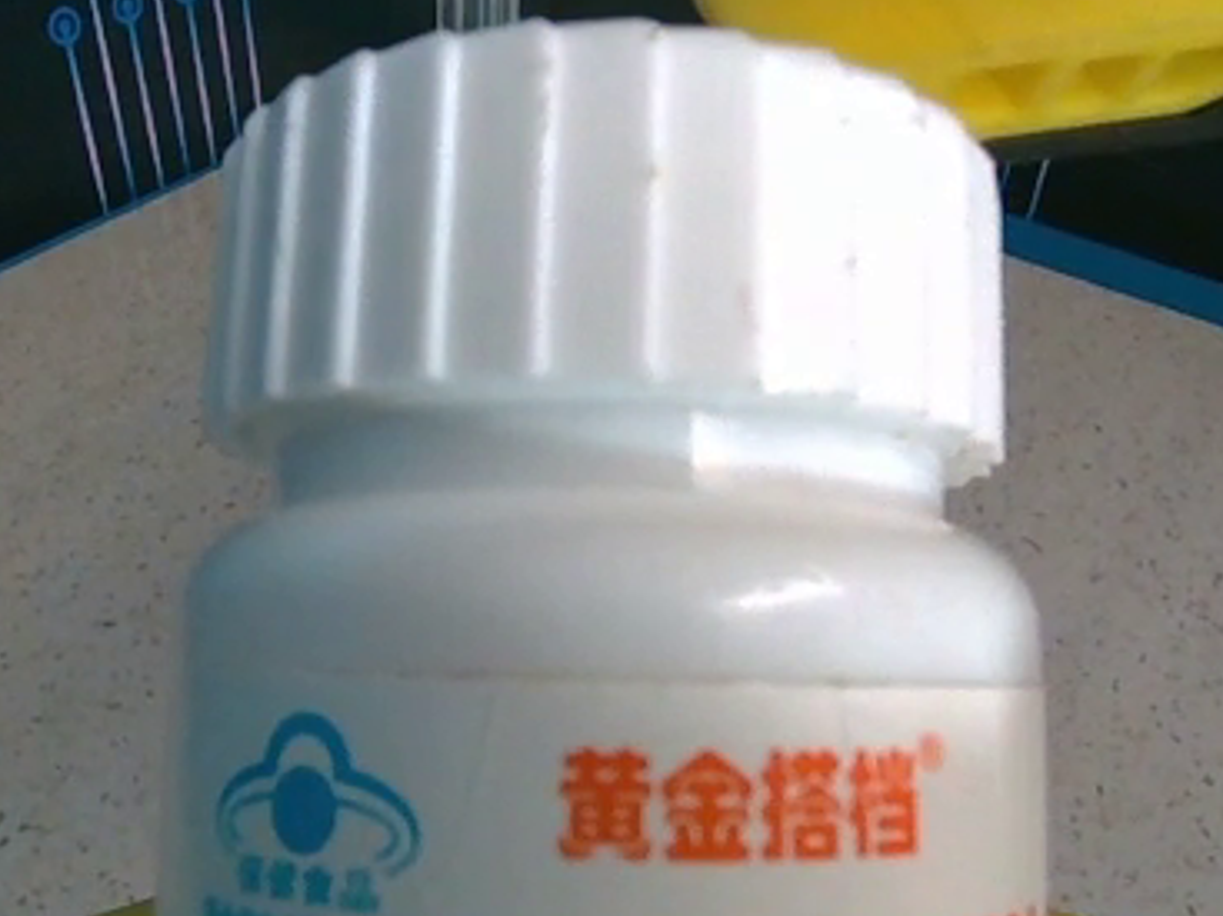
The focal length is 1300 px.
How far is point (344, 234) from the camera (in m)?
0.05
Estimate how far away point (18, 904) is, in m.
0.35
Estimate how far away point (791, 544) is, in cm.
4.9
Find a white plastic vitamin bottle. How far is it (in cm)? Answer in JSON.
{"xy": [604, 897], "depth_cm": 4.5}
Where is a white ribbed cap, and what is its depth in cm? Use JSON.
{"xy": [624, 211], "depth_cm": 5.0}
